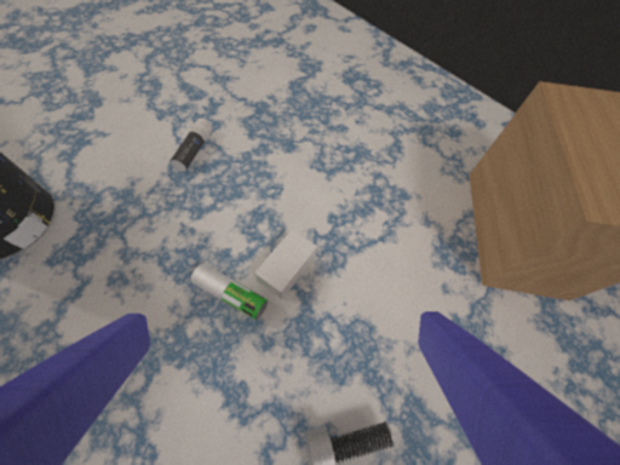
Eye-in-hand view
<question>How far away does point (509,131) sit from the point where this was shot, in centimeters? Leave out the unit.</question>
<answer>20.6</answer>
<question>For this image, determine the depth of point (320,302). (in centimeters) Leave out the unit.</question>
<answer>19.7</answer>
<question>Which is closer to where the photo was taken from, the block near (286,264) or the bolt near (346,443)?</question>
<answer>bolt</answer>
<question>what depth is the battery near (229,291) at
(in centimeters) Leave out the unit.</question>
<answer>18.4</answer>
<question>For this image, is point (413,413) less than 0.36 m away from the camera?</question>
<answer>Yes.</answer>
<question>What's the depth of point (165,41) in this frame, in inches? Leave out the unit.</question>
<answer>13.3</answer>
